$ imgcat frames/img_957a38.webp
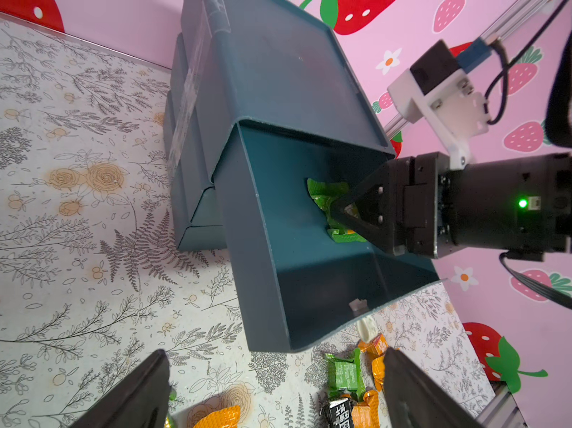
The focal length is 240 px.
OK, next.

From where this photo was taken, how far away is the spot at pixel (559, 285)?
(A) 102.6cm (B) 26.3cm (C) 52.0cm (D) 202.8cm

C

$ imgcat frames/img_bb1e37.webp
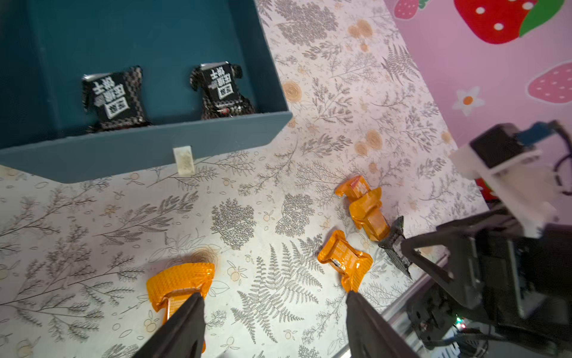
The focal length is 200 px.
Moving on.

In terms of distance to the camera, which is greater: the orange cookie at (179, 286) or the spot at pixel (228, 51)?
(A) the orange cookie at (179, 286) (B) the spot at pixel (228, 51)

B

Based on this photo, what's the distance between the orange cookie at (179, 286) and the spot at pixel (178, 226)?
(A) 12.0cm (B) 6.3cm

B

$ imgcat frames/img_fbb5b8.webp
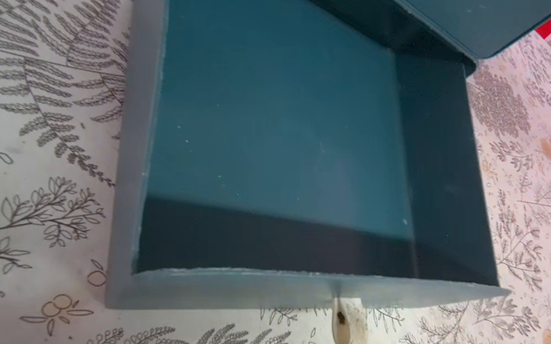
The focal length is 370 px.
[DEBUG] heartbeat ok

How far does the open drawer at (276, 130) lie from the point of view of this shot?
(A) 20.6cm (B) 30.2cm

A

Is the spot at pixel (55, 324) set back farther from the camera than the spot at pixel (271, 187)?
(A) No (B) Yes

A

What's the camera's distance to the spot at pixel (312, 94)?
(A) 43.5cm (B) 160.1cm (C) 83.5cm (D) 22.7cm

D

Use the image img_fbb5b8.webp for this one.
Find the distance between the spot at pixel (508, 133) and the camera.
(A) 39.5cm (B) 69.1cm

A

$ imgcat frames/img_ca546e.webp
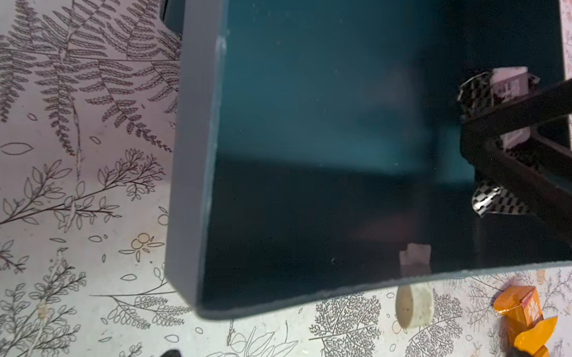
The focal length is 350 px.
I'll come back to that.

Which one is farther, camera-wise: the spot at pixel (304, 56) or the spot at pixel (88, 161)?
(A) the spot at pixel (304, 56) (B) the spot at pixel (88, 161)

B

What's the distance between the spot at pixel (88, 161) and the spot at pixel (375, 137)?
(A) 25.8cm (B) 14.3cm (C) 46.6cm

B

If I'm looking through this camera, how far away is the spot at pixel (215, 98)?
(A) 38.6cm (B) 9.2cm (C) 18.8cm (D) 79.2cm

B

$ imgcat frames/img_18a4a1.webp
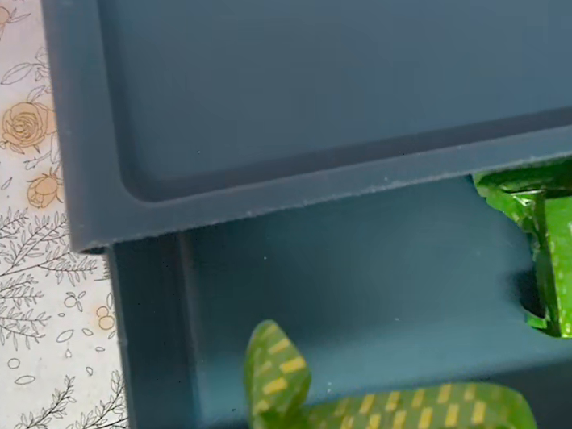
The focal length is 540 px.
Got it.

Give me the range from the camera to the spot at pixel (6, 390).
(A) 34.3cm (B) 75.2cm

A

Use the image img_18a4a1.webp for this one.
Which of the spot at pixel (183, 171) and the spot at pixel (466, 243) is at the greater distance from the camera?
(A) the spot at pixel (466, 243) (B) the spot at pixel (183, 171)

A

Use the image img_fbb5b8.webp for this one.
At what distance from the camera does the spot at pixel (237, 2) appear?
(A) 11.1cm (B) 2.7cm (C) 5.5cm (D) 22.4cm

D

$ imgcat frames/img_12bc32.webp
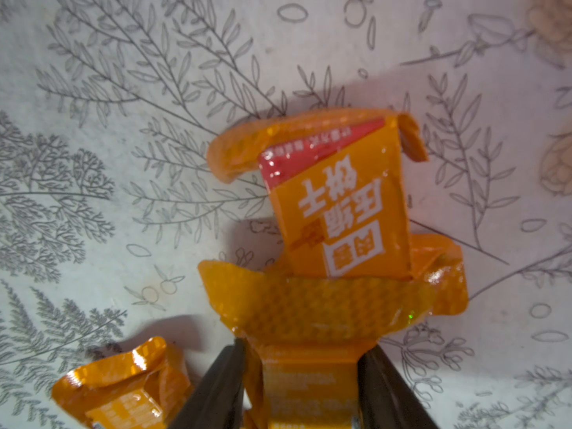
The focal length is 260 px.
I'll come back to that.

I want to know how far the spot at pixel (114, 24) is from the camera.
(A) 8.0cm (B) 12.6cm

A

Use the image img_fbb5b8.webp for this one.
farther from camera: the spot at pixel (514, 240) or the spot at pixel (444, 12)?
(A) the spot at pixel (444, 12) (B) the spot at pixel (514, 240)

B

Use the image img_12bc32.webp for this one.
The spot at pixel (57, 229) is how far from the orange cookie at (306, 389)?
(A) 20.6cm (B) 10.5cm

B

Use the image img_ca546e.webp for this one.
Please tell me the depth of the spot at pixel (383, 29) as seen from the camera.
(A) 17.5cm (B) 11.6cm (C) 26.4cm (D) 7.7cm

A

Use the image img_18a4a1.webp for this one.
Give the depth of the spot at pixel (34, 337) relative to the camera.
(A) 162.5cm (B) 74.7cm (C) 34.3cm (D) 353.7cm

C

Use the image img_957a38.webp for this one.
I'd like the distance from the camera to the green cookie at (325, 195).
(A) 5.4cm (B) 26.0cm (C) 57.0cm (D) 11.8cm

B

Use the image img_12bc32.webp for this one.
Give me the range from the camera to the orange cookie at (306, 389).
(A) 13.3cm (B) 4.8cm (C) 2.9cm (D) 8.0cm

D

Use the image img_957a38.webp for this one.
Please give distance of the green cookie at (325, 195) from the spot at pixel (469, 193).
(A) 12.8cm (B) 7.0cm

A

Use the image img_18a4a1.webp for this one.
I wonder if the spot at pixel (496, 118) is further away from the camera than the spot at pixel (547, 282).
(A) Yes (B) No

B

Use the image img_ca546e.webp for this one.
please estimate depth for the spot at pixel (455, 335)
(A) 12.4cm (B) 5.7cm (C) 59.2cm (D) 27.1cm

D

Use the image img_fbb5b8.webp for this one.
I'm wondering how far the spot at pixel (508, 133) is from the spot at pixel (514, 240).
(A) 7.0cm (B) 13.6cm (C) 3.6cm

B

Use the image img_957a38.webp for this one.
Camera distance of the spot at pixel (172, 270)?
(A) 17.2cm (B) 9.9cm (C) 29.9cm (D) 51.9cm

C

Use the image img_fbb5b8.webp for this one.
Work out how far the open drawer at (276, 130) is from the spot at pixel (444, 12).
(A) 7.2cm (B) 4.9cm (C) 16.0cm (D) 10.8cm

D

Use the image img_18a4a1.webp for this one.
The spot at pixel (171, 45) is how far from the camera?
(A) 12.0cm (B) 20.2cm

A

